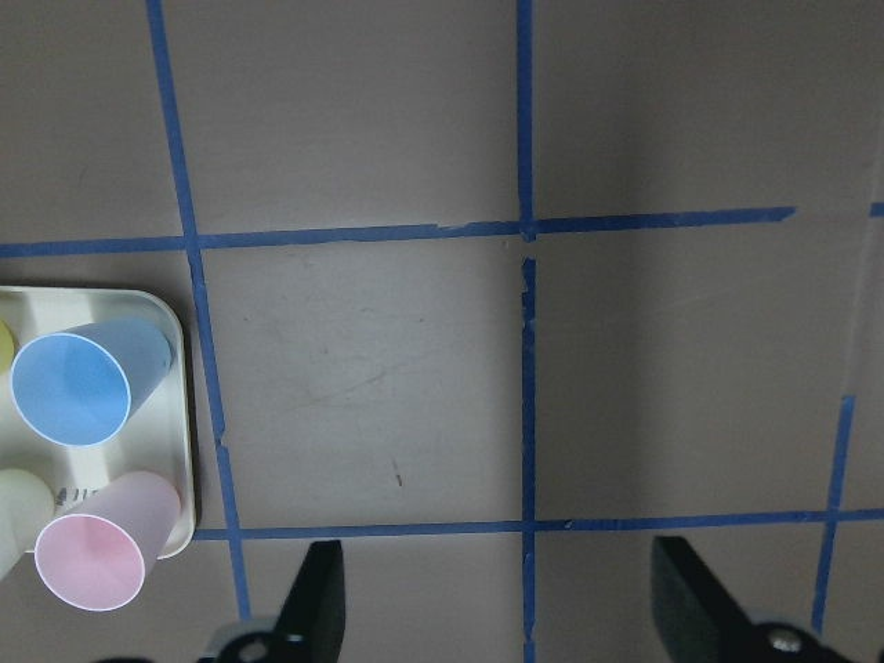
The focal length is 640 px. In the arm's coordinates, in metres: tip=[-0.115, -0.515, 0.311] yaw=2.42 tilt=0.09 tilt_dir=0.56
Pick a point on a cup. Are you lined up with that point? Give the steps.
Cup: pixel (97, 553)
Going straight down, the gripper lands at: (476, 326)
Gap right in the picture ≈ -0.287 m
Gap up in the picture ≈ -0.163 m
Picture right, in the arm's axes = (cos(yaw), sin(yaw)) = (cos(2.42), sin(2.42)) = (-0.751, 0.661)
Picture up, in the arm's axes = (-sin(yaw), cos(yaw)) = (-0.661, -0.751)
Move = gap right × picture right + gap up × picture up = -0.287 × (-0.751, 0.661) + (-0.163) × (-0.661, -0.751) = (0.323, -0.067) m
Goal = tip + move = (-0.115, -0.515) + (0.323, -0.067) = (0.208, -0.582) m
Length of the move = √(0.323² + (-0.067)²) = 0.330 m
Lined up (within 0.02 m)? 0.330 ≥ 0.02, so no
